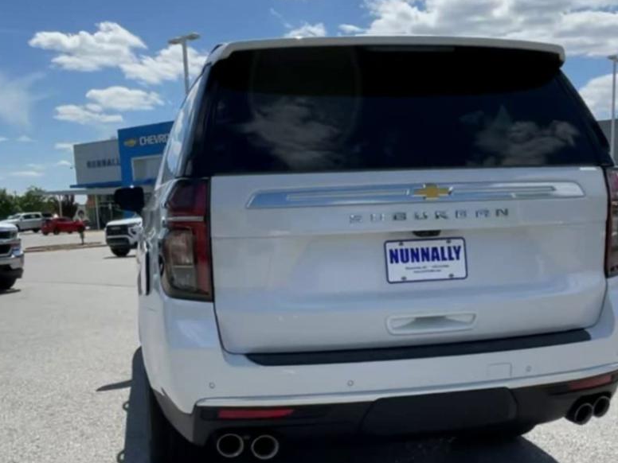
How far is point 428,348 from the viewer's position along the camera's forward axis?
2.68 meters

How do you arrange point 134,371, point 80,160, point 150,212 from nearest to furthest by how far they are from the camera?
point 150,212, point 134,371, point 80,160

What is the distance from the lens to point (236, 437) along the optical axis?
2.74 m

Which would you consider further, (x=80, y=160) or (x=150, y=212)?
(x=80, y=160)

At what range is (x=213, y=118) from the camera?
2.82 m

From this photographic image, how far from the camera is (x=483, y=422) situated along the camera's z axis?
2.70 metres

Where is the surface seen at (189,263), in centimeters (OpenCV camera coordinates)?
(-44, 12, 269)

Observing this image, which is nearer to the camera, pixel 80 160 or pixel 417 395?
pixel 417 395

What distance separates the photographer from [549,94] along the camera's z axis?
3.07 m

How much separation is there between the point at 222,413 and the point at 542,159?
162 centimetres

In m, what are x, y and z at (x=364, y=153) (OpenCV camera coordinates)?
(0.22, -0.30, 2.76)

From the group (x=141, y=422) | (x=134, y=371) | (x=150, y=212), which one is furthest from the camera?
(x=134, y=371)

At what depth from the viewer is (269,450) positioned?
271 cm

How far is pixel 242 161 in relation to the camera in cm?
271

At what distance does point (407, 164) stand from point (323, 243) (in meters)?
0.46

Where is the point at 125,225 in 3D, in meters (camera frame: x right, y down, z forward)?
(-6.13, -0.17, 24.80)

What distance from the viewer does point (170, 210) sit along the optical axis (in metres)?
2.72

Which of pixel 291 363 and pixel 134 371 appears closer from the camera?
pixel 291 363

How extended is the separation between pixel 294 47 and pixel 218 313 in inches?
43.1

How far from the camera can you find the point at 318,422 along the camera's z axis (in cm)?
263

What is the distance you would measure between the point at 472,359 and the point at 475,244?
1.48 feet

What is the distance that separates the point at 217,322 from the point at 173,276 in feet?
0.83

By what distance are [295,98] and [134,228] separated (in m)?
22.0
